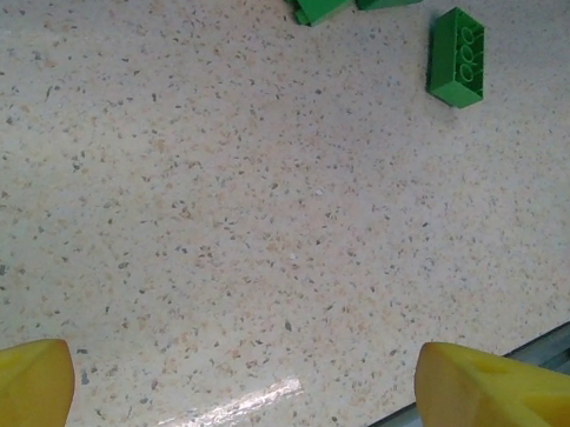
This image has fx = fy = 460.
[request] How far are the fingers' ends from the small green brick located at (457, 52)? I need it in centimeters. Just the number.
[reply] 30.6
